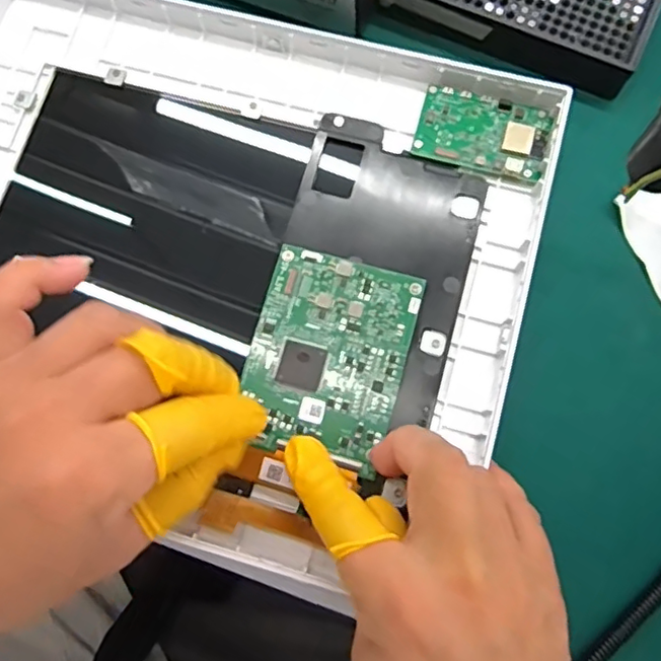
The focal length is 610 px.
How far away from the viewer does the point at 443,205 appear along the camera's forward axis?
298 mm

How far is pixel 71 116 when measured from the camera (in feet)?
3.47

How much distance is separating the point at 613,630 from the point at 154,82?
13.45 inches

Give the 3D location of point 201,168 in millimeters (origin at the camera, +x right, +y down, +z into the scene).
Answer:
(-254, -314, 1189)

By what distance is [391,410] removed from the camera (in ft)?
0.89

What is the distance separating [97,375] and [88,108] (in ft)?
3.33

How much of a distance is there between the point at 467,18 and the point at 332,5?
7.3 cm

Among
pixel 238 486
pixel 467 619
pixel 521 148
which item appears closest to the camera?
pixel 467 619

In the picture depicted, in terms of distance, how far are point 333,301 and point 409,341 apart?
0.128 feet

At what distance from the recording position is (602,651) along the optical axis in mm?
263

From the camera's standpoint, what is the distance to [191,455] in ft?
0.65

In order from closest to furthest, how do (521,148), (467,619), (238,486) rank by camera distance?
(467,619), (238,486), (521,148)

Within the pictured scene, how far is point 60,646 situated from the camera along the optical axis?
1.341ft

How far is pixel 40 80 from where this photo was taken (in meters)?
0.32

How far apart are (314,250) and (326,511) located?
122mm

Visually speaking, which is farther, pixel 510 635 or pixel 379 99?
pixel 379 99

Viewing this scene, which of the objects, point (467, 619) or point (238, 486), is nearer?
point (467, 619)

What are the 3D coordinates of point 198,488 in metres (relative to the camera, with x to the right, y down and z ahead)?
(-0.049, 0.059, 0.224)

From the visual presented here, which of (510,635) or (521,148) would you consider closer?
(510,635)

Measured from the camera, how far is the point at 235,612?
1.699 feet

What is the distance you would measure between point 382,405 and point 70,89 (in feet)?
3.23

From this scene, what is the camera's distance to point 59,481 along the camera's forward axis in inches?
6.82

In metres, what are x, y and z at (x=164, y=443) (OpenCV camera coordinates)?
(-0.052, 0.035, 0.187)
